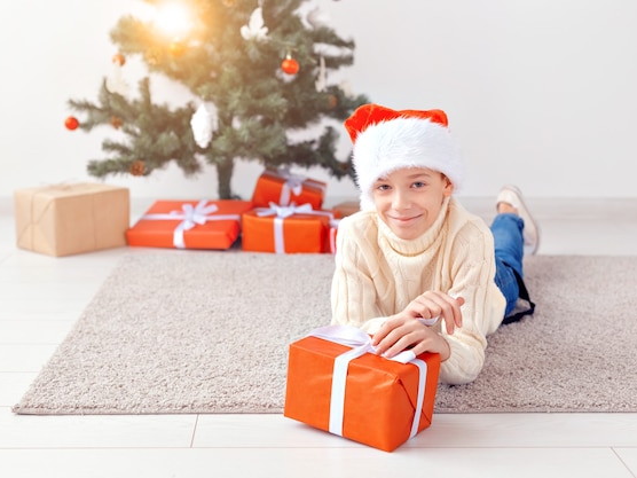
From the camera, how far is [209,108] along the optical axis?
3042 mm

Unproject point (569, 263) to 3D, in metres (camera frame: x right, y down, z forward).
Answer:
(0.77, 0.07, 2.63)

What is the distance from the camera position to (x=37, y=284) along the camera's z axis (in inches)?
93.4

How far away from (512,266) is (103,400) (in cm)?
108

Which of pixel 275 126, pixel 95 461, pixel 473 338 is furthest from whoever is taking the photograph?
pixel 275 126

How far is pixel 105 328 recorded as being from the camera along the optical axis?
6.42 ft

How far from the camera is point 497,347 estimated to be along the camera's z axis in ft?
6.08

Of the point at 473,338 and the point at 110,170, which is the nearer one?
the point at 473,338

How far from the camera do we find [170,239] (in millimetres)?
2788

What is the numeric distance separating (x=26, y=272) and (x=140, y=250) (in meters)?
0.39

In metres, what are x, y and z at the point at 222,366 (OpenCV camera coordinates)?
(-0.19, 0.26, 1.73)

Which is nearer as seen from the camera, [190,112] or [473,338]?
[473,338]

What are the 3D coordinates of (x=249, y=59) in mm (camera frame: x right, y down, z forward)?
(-225, -583, 2786)

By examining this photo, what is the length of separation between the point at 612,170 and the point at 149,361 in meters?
2.31

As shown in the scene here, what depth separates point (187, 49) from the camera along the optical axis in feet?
9.10

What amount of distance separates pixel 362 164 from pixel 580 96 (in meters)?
2.07

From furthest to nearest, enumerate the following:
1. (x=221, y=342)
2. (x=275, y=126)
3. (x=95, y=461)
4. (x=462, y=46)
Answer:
(x=462, y=46) > (x=275, y=126) > (x=221, y=342) > (x=95, y=461)

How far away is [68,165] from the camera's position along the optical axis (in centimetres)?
337

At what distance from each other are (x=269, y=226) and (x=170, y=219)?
366mm

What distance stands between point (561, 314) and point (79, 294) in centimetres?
125

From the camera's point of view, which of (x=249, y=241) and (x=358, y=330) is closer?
(x=358, y=330)

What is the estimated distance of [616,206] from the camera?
11.2 ft

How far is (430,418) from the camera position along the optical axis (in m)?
1.46
